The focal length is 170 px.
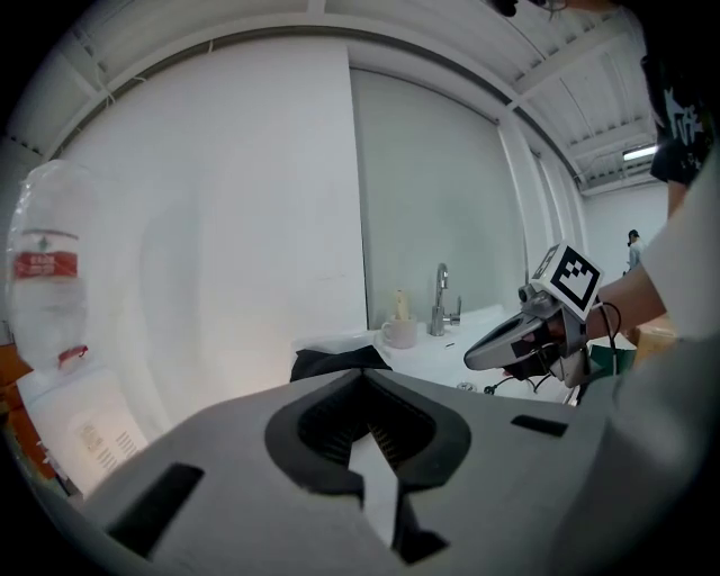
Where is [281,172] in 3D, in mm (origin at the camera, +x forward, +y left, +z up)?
(483, 272, 391)

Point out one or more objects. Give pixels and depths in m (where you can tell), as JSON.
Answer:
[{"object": "cloth bag", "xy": [336, 362]}, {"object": "cup", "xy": [398, 333], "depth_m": 0.503}]

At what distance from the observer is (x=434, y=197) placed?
0.812 metres

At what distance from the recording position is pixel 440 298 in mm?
569

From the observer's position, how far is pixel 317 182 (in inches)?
20.22

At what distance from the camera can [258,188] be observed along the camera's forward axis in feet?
1.526

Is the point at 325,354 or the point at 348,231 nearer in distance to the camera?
the point at 325,354

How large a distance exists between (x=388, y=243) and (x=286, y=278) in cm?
45.7

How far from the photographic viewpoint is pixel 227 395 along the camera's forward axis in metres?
0.439

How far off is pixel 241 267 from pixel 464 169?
1.350m

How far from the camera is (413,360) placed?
1.592 feet

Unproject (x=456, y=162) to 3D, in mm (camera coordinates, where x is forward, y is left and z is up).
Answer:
(877, -616, 816)

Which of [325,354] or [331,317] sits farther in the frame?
[331,317]

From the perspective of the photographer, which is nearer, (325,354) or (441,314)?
(325,354)

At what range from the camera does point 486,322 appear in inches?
25.48

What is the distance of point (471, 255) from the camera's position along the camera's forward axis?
872 millimetres

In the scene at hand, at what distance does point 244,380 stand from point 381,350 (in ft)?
1.537

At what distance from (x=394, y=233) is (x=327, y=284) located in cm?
40.8
